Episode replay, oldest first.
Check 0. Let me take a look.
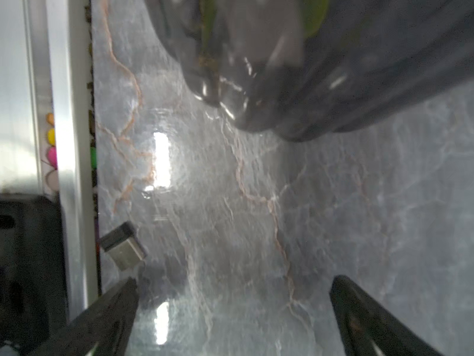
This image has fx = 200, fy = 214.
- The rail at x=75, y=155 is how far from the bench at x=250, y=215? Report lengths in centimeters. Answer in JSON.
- {"result_cm": 9.0}
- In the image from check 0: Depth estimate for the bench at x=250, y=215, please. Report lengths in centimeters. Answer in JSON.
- {"result_cm": 10.0}
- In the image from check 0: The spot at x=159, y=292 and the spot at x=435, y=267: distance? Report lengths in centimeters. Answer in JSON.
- {"result_cm": 14.3}
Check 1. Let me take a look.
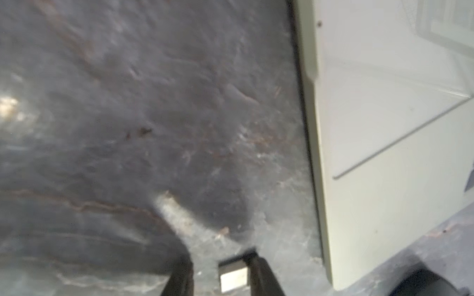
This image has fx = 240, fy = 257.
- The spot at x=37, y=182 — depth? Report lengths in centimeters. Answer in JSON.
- {"result_cm": 6.0}
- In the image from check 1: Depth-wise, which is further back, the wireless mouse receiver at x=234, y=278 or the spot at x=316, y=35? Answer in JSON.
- {"result": "wireless mouse receiver at x=234, y=278"}
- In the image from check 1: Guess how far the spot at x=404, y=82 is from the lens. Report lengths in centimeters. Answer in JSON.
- {"result_cm": 9.2}
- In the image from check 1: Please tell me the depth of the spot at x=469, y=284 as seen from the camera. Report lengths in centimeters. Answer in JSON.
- {"result_cm": 31.1}
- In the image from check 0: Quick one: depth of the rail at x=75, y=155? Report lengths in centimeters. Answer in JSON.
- {"result_cm": 9.4}
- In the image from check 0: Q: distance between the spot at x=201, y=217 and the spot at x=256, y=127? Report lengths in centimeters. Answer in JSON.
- {"result_cm": 4.9}
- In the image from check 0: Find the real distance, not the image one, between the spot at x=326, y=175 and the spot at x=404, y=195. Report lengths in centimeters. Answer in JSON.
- {"result_cm": 4.0}
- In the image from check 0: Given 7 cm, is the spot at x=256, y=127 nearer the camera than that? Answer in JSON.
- {"result": false}
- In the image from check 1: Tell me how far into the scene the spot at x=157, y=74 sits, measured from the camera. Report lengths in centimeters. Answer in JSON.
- {"result_cm": 6.0}
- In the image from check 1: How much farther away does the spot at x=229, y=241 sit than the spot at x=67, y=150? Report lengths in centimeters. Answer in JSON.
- {"result_cm": 4.3}
